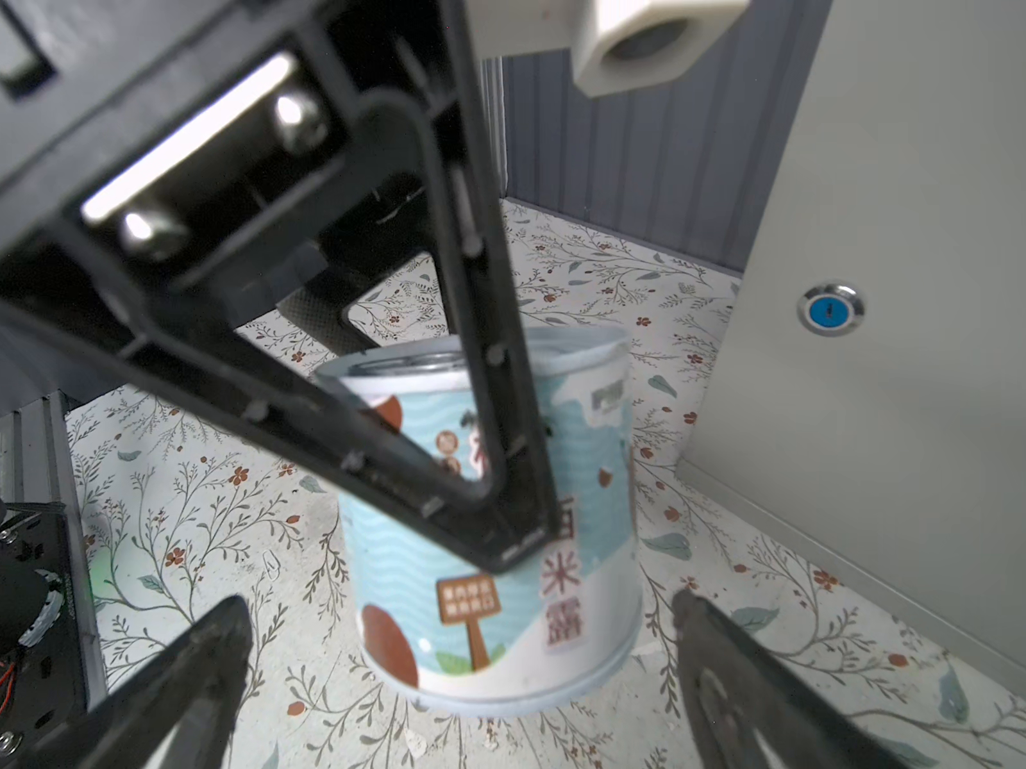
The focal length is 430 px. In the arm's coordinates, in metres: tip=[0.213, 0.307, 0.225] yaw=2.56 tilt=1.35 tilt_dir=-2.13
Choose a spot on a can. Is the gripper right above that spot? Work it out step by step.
Can: pixel (485, 644)
Going straight down, the gripper lands at: (460, 620)
Offset right in the picture ≈ 0.006 m
Offset up in the picture ≈ -0.009 m
Picture right, in the arm's axes = (cos(yaw), sin(yaw)) = (cos(2.56), sin(2.56)) = (-0.836, 0.549)
Picture up, in the arm's axes = (-sin(yaw), cos(yaw)) = (-0.549, -0.836)
Move = offset right · picture right + offset up · picture up = 0.006 · (-0.836, 0.549) + (-0.009) · (-0.549, -0.836) = (0.000, 0.011) m
Goal = tip + move = (0.213, 0.307) + (0.000, 0.011) = (0.213, 0.318) m
Distance to move = √(0.000² + 0.011²) = 0.011 m
Lined up (within 0.02 m)? 0.011 < 0.02, so yes
